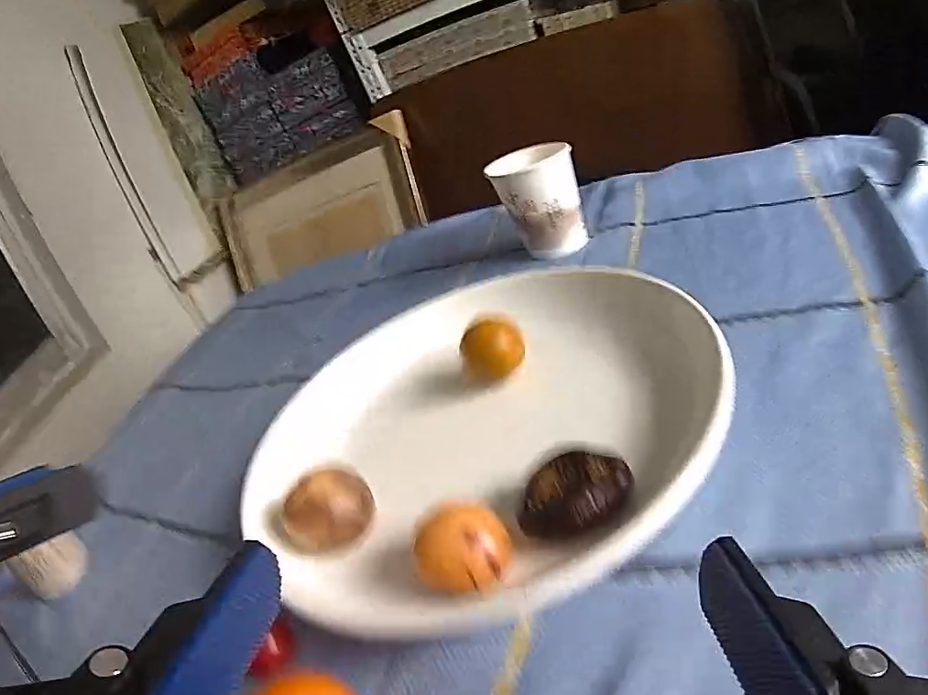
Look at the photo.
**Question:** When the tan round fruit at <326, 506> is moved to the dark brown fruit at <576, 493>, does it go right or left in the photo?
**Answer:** right

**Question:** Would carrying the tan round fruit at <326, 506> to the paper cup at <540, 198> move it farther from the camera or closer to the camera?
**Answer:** farther

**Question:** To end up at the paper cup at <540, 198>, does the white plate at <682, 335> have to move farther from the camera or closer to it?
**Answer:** farther

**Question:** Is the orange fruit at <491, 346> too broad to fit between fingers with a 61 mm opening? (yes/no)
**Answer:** no

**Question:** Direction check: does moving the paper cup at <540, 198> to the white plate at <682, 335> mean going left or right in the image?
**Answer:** right

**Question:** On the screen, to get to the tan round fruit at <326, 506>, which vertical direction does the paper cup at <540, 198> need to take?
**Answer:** down

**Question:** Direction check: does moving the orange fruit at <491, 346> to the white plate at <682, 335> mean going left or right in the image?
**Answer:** right

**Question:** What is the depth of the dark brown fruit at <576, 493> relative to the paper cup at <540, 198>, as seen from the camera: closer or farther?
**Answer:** closer

